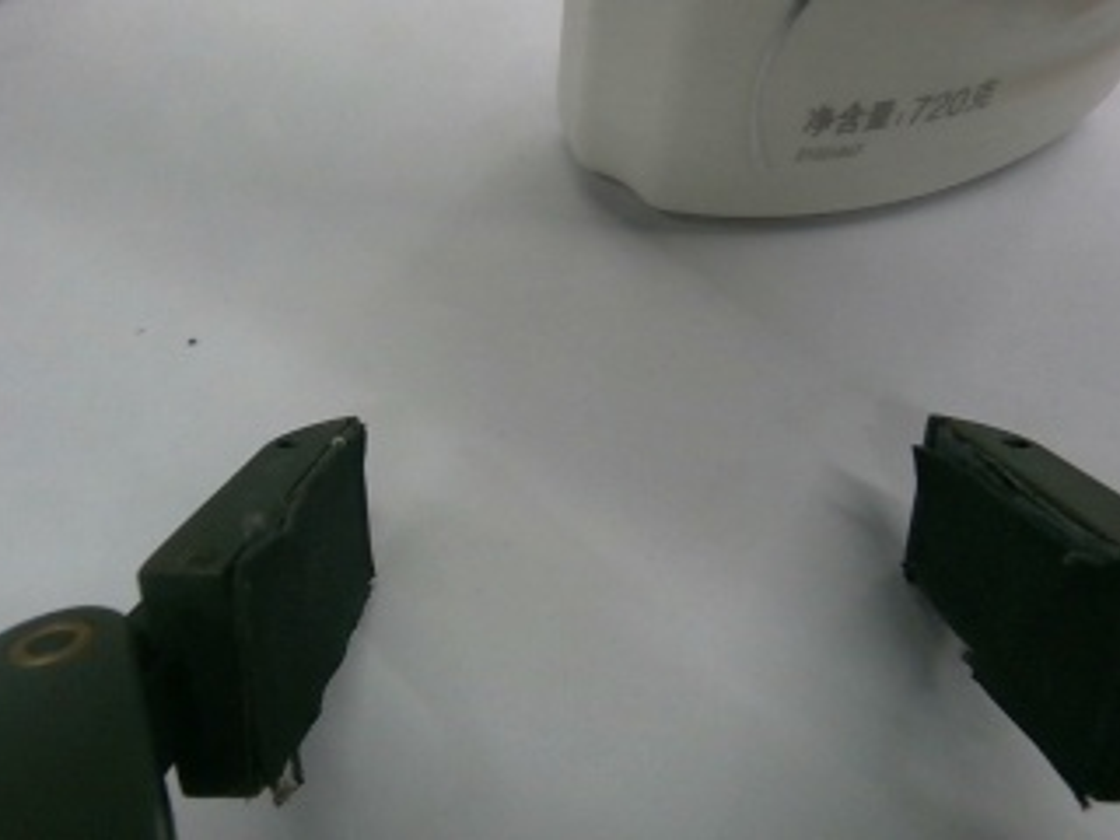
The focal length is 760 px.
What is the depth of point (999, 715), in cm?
8.7
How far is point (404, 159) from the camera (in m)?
0.140
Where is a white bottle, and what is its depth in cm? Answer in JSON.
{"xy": [757, 106], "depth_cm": 10.7}
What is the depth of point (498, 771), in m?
0.095
